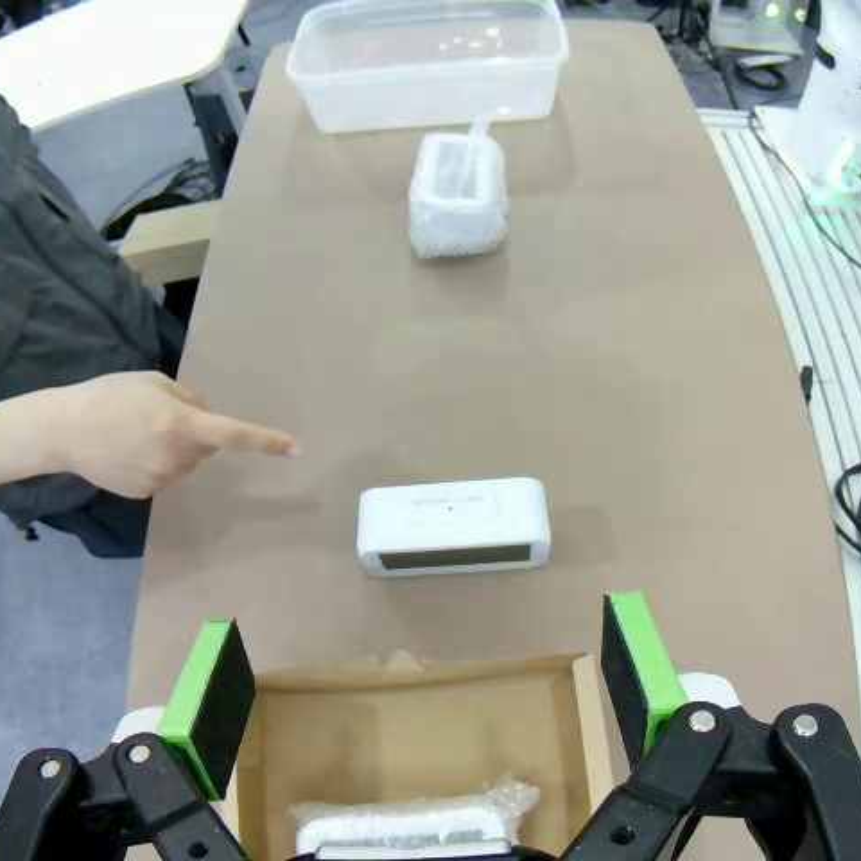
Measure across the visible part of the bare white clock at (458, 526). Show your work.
Physical size ≈ 13.1 cm
Edge pixels: (358, 533), (548, 521)
Size in the image = sqrt((548 - 358)^2 + (533 - 521)^2) = 190 px
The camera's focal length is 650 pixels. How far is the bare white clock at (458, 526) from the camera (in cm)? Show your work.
Depth = focal length * physical size / size in the image = 650 * 13.1 / 190 = 44.8 cm
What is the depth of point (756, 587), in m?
0.464
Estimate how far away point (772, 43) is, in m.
2.199
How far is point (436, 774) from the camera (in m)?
0.435
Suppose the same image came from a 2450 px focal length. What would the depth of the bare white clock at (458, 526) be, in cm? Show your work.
Depth = focal length * physical size / size in the image = 2450 * 13.1 / 190 = 168.9 cm
